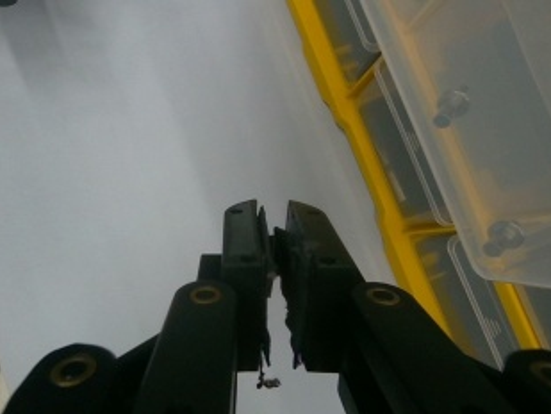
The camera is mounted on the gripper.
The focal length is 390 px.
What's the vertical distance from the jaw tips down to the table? Approx. 21.7 cm.
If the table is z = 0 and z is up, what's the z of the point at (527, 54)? Approx. 18.4 cm.
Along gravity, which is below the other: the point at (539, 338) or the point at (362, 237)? The point at (362, 237).
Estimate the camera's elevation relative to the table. Approx. 32.8 cm.
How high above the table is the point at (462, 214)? Approx. 11.2 cm.
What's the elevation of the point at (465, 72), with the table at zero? Approx. 14.6 cm.
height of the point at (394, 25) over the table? Approx. 11.7 cm.
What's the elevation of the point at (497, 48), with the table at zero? Approx. 17.1 cm.
